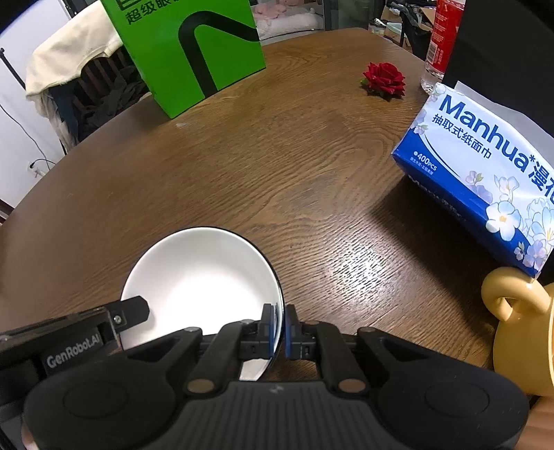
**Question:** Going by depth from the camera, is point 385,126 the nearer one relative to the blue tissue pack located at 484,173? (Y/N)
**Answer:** N

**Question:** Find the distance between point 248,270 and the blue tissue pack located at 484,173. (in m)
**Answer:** about 0.169 m

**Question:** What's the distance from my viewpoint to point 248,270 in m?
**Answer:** about 0.159 m

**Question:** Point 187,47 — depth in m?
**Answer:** about 0.239 m

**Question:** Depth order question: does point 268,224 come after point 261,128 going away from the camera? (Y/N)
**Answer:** N

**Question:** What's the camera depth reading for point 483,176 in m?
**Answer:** about 0.123 m

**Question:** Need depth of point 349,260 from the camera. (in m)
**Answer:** about 0.206 m

